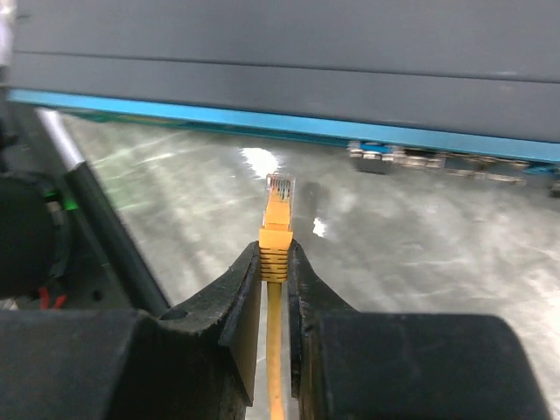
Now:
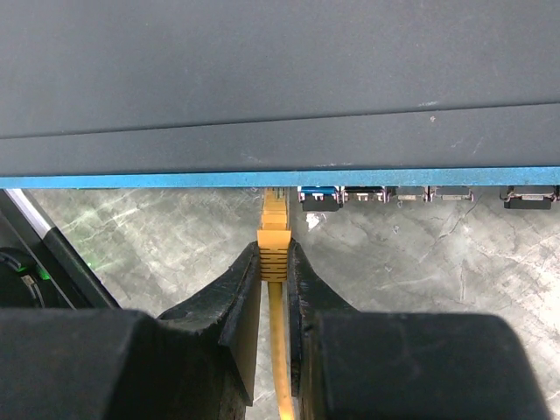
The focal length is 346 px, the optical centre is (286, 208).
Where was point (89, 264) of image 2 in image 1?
[114, 203]
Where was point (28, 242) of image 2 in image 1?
[56, 172]
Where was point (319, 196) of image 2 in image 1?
[370, 156]
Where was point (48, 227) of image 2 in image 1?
[77, 161]
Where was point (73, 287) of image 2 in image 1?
[94, 222]
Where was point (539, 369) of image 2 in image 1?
[552, 366]
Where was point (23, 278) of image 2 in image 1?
[48, 204]
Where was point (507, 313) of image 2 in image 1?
[530, 306]
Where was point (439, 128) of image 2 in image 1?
[510, 98]
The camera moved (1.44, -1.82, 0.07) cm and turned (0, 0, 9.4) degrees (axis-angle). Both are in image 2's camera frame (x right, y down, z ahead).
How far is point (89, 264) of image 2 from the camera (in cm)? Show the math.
Match in image 1: (114, 203)
Lens distortion: small
With the camera's turn undone = (114, 203) rotated by (0, 0, -9.4) degrees = (115, 231)
Disparity in y = 231 - 264 = -33 px
Pixels from centre = 231 - 208 = 23 px
Depth = (focal length × move down - pixels from centre × move ahead) / disparity = (346 × (-1.82) - 23 × 0.07) / (-33) = (-629.72 - 1.61) / (-33) = -631.33 / (-33) = 19.1 cm
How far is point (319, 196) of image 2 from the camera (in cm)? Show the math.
Match in image 1: (370, 156)
Lens distortion: small
With the camera's turn undone = (370, 156) rotated by (0, 0, -9.4) degrees = (360, 143)
Disparity in y = 143 - 196 = -53 px
Pixels from centre = 143 - 208 = -65 px
Depth = (focal length × move down - pixels from centre × move ahead) / disparity = (346 × (-1.82) - (-65) × 0.07) / (-53) = (-629.72 - (-4.55)) / (-53) = -625.17 / (-53) = 11.8 cm
